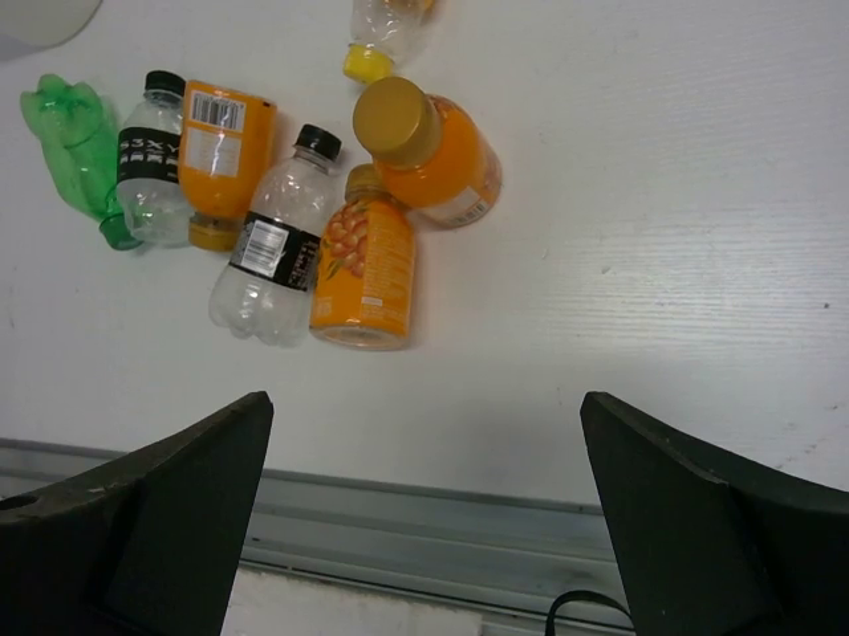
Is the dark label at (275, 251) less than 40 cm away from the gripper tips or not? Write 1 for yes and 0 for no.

1

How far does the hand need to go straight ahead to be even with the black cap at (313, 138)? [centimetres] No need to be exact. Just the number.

25

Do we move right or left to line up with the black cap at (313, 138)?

left

